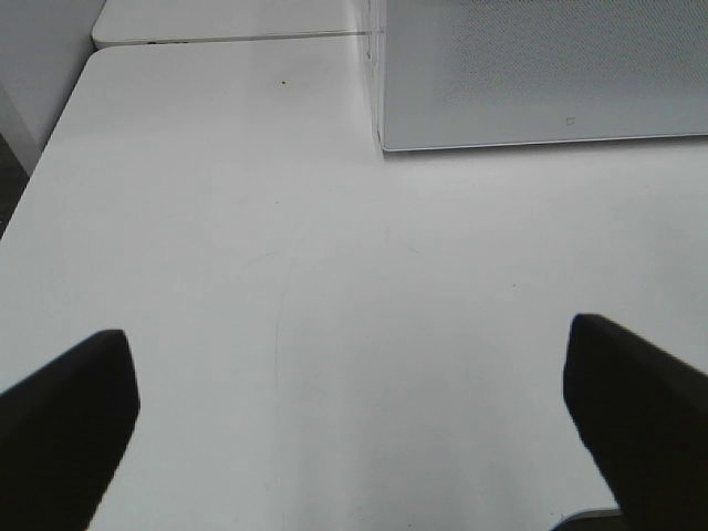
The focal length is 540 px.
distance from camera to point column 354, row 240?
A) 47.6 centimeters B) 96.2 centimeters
A) 47.6 centimeters
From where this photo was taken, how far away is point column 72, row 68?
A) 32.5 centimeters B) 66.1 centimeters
B) 66.1 centimeters
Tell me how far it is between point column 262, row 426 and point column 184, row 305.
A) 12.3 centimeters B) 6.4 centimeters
A) 12.3 centimeters
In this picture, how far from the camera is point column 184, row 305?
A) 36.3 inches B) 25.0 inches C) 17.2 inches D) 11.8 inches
C) 17.2 inches
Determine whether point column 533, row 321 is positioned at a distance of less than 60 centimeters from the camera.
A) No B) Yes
B) Yes
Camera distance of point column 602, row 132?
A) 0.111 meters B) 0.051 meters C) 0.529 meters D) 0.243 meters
C) 0.529 meters
